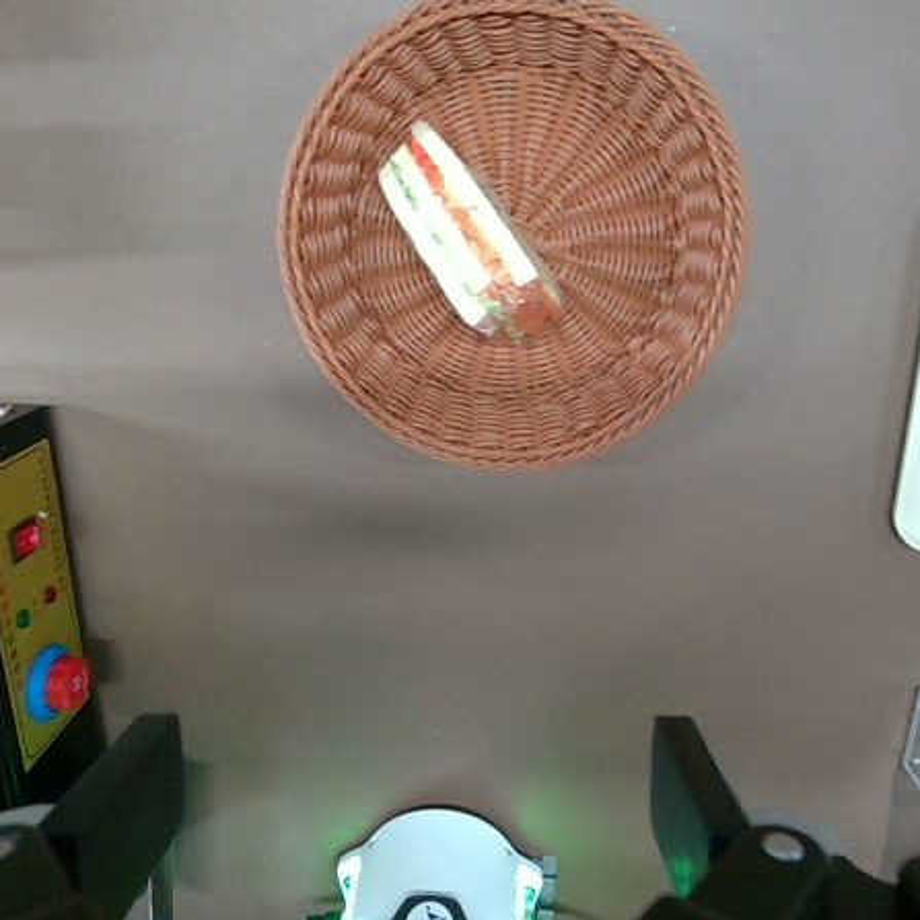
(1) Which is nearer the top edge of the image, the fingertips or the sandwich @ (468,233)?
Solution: the sandwich @ (468,233)
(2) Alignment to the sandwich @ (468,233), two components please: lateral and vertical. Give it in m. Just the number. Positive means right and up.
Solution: 0.006, 0.137
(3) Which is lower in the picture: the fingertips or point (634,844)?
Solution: point (634,844)
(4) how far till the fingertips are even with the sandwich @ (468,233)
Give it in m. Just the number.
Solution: 0.315
